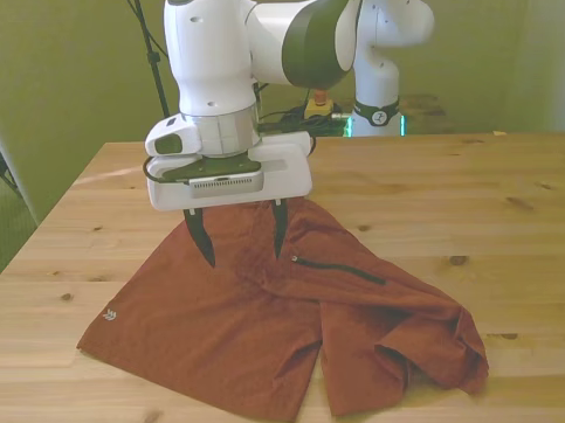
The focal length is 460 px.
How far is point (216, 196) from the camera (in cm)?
56.7
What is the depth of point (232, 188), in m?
0.564
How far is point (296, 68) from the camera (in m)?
0.506
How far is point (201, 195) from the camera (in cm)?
56.4
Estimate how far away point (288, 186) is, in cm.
56.9
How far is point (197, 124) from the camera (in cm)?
50.2
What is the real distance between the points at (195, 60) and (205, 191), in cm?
16.7
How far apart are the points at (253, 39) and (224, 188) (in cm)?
18.2
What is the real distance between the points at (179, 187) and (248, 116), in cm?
12.8
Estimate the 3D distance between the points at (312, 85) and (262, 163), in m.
0.112
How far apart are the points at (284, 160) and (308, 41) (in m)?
0.146
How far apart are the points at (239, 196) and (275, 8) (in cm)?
22.8
